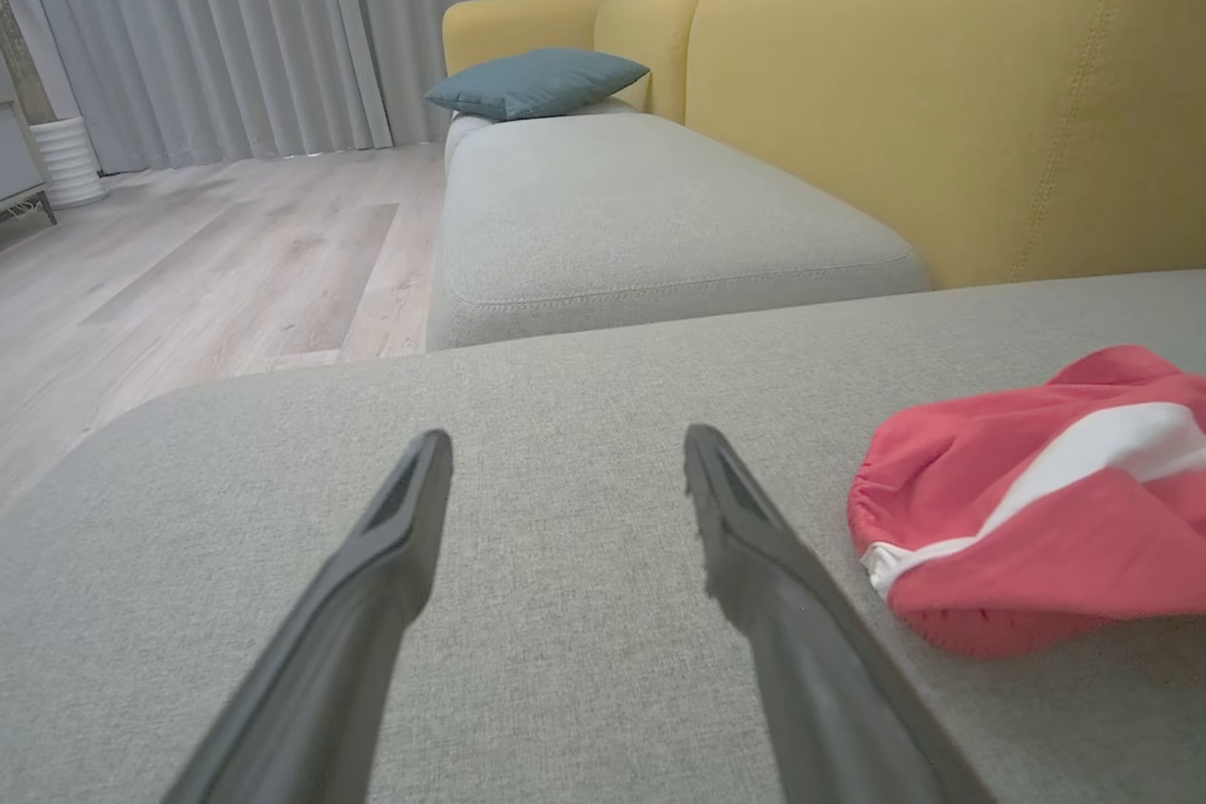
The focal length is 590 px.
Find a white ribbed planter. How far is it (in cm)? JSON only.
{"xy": [62, 137], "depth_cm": 252.7}
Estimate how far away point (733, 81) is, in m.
1.191
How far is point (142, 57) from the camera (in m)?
3.054
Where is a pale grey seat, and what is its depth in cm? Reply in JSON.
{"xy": [40, 697], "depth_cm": 21.5}
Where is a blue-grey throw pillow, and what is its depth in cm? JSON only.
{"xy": [541, 82], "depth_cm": 153.8}
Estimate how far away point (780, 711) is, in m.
0.069
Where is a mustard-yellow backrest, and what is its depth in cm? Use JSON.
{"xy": [1034, 88], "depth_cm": 54.1}
